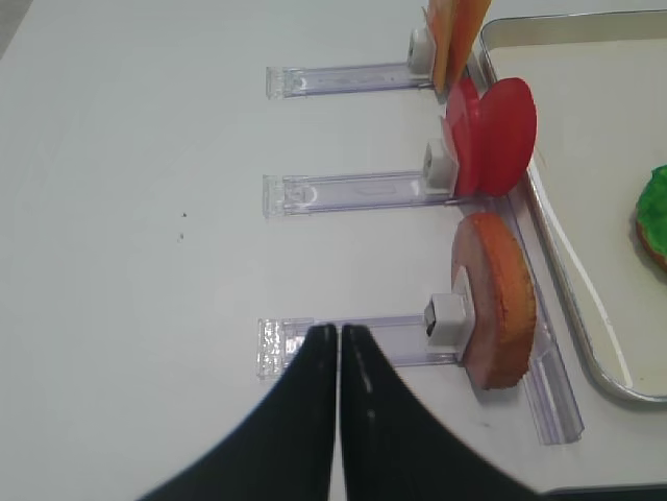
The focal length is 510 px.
Distance from camera to the point at (129, 357): does it exceed 20 cm? Format: JSON
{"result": true}
What is the distance between the camera and the point at (633, 253) (cm)? Format: JSON
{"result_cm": 35}
How far into the scene is the point at (313, 182), counting from the camera (cm)? Format: JSON
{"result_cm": 42}
Distance from camera: which is greater, the point at (477, 37) or the point at (357, 242)? Format: JSON
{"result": "point at (477, 37)"}
What's the depth to the point at (644, 272) (cm)? Format: JSON
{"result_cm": 34}
How far is the point at (129, 357) away from the point at (313, 182) (cm)? Format: JSON
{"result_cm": 19}
Range to the point at (586, 425) (cm)? Format: JSON
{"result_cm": 29}
